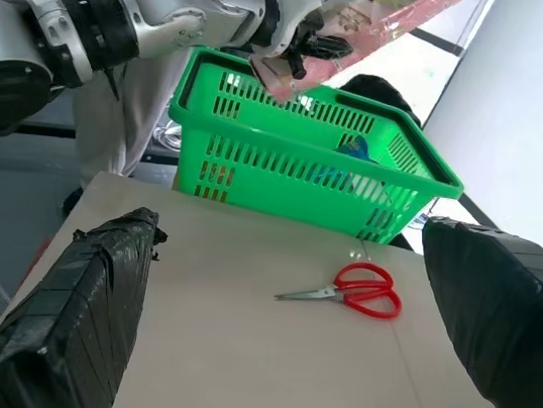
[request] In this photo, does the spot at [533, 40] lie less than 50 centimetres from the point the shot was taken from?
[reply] no
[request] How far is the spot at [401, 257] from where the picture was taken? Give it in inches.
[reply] 22.4 inches
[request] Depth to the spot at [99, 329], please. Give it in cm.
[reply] 6.5 centimetres
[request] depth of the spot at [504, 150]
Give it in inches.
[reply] 38.3 inches
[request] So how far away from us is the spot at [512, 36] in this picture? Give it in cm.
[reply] 102.7 centimetres
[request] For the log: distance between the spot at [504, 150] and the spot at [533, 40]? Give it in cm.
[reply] 27.1 centimetres
